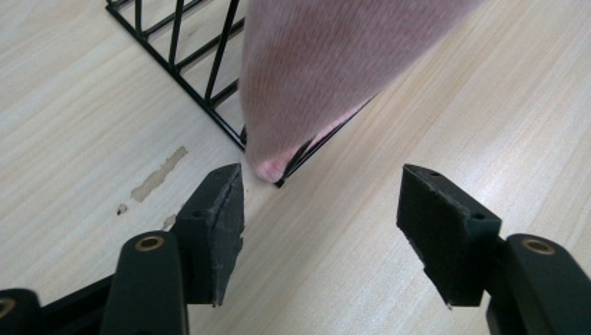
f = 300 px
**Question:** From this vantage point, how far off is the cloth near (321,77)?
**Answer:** 84mm from the camera.

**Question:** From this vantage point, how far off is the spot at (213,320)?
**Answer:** 152mm from the camera.

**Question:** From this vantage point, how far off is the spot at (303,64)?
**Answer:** 84mm from the camera.

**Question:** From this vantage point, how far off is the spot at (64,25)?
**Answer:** 189mm from the camera.

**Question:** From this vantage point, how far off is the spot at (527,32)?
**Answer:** 223mm from the camera.

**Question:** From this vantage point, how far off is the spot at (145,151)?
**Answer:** 172mm from the camera.

